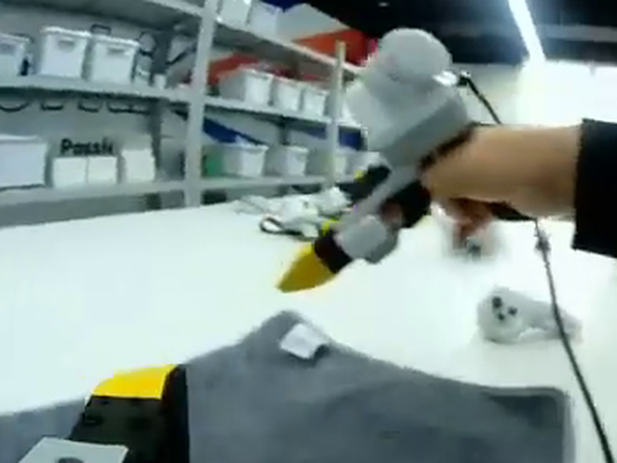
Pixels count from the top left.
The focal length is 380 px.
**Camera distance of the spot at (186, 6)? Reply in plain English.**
1.98 m or so.

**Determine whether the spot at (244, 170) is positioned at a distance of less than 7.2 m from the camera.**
yes

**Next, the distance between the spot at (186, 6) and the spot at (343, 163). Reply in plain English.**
Roughly 2.44 m.

